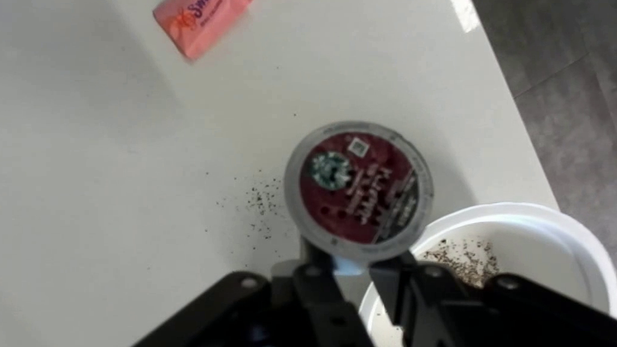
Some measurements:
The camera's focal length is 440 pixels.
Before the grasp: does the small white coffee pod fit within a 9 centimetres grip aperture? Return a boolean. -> true
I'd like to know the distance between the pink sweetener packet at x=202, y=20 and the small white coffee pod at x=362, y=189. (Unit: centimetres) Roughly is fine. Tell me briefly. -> roughly 15 centimetres
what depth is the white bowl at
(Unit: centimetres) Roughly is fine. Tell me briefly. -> Somewhere near 25 centimetres.
